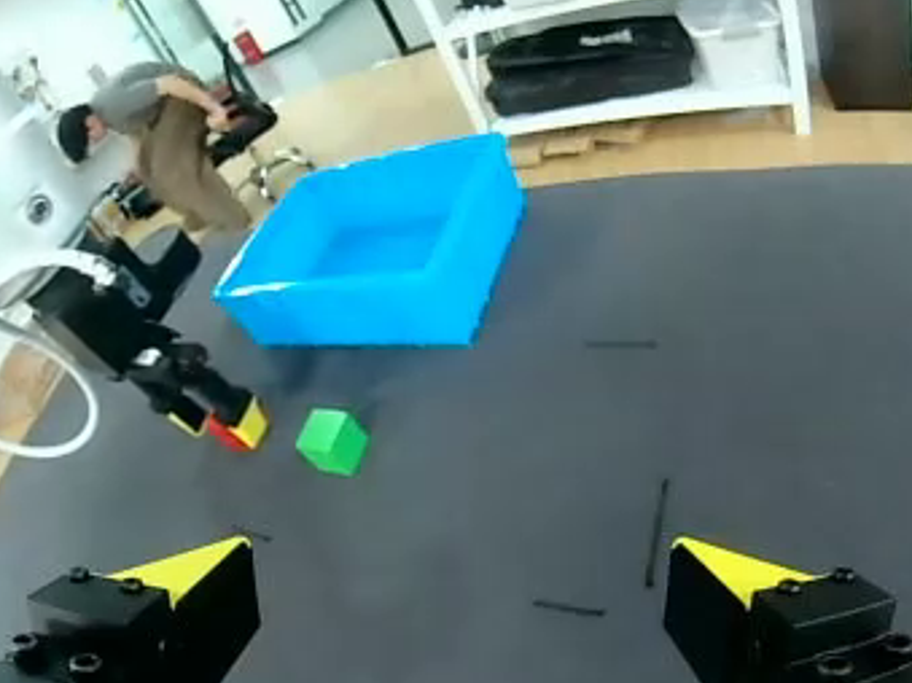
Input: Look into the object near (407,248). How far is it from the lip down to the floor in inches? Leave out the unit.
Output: 3
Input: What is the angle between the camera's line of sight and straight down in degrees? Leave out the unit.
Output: 49
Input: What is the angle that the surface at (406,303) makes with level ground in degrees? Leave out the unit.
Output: 86
